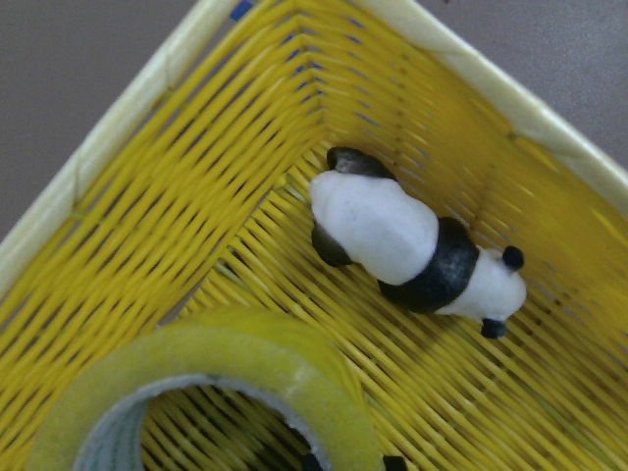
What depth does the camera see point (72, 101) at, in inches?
approx. 7.9 in

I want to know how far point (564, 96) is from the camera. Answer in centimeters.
approx. 18.6 cm

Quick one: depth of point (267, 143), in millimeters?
approx. 170 mm

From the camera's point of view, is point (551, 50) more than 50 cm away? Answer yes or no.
no

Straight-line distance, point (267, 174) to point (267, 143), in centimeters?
approx. 1.3 cm

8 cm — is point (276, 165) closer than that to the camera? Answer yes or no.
no

